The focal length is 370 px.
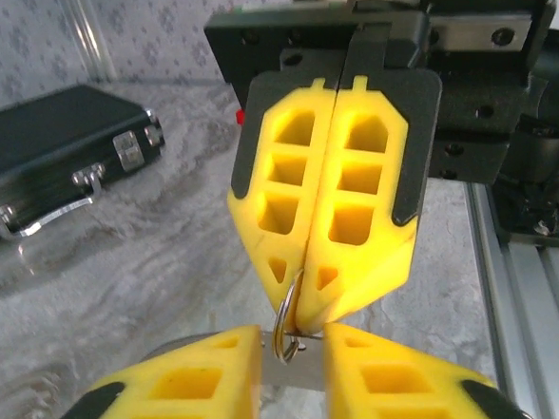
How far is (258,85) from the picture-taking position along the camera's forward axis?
106mm

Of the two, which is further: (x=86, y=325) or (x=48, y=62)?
(x=48, y=62)

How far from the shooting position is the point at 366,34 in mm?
100

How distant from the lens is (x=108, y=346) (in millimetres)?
276

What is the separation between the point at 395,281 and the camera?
3.84 inches

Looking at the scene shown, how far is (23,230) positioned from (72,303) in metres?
0.12

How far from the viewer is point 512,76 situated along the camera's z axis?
0.11 m

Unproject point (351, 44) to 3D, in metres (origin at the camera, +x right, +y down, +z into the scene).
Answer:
(0.019, -0.045, 0.100)

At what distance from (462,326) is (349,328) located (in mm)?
221

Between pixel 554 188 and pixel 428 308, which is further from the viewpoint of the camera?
pixel 554 188

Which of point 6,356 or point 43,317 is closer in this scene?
point 6,356

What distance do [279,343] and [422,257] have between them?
257 millimetres

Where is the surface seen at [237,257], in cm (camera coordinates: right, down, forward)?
(-3.8, 4.3, 33.7)

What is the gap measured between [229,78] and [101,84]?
31.46 inches

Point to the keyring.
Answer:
[281, 331]

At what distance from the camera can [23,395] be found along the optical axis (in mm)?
252

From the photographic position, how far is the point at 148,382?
0.07 meters

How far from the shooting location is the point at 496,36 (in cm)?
10.4
